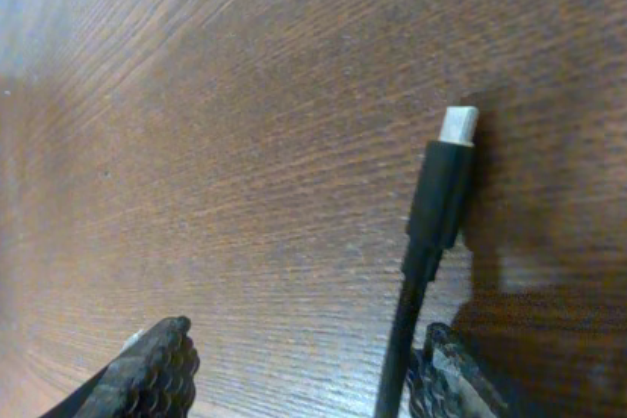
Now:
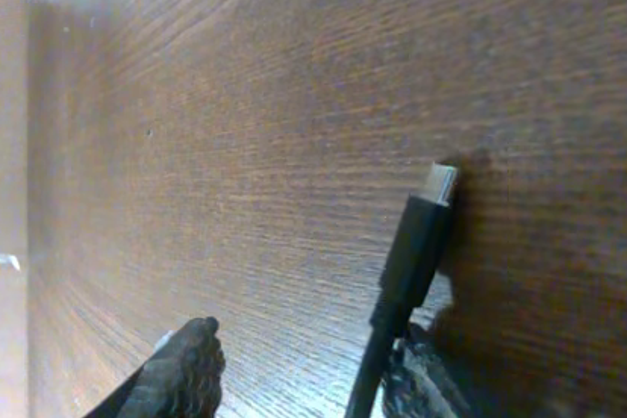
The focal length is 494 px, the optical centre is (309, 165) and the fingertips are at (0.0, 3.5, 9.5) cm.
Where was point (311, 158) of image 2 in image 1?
[266, 158]
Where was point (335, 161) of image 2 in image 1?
[288, 155]
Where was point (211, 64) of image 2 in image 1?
[162, 95]
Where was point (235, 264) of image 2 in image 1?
[206, 276]
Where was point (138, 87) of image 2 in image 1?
[90, 132]
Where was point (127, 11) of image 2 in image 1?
[72, 63]
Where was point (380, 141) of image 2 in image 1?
[326, 128]
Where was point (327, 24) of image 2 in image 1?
[268, 37]
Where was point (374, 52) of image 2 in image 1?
[312, 53]
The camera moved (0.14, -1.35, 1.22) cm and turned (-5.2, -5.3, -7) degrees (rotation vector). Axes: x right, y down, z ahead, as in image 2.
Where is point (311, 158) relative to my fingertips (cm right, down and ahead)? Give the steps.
In image 1: (266, 158)
Lens distortion: small
With the camera's turn undone = (266, 158) rotated by (5.2, 5.3, 7) degrees = (316, 111)
Parallax in y = 111 - 158 = -47 px
Pixels from centre = 111 - 165 = -54 px
Depth = (focal length × move down - pixels from centre × move ahead) / parallax = (494 × (-1.35) - (-54) × 1.22) / (-47) = (-666.9 - (-65.88)) / (-47) = -601.02 / (-47) = 12.8 cm
Right of the camera = (x - centre x) × depth / focal length = (311 - 309) × 12.8 / 494 = 0.1 cm
Down from the camera = (y - centre y) × depth / focal length = (158 - 165) × 12.8 / 494 = -0.2 cm
Offset = (right, down, depth) - fingertips = (0.1, -0.2, 12.8) - (0.0, 3.5, 9.5) = (0.1, -3.7, 3.3) cm
Would the fingertips close on that exact spot? no
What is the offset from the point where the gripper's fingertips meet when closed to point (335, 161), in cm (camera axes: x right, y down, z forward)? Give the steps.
In image 1: (288, 155)
Lens distortion: small
With the camera's turn undone = (288, 155) rotated by (5.2, 5.3, 7) degrees = (338, 110)
Parallax in y = 110 - 161 = -51 px
Pixels from centre = 110 - 165 = -55 px
Depth = (focal length × move down - pixels from centre × move ahead) / parallax = (494 × (-1.35) - (-55) × 1.22) / (-51) = (-666.9 - (-67.1)) / (-51) = -599.8 / (-51) = 11.8 cm
Right of the camera = (x - centre x) × depth / focal length = (335 - 309) × 11.8 / 494 = 0.6 cm
Down from the camera = (y - centre y) × depth / focal length = (161 - 165) × 11.8 / 494 = -0.1 cm
Offset = (right, down, depth) - fingertips = (0.6, -0.1, 11.8) - (0.0, 3.5, 9.5) = (0.6, -3.6, 2.3) cm
Would the fingertips close on that exact spot? no
